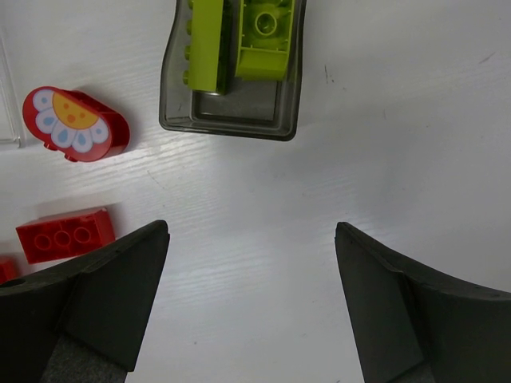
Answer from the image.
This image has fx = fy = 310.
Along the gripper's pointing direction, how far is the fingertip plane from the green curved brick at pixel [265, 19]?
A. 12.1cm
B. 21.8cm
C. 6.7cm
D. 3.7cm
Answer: A
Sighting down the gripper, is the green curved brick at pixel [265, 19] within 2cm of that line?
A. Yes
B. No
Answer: B
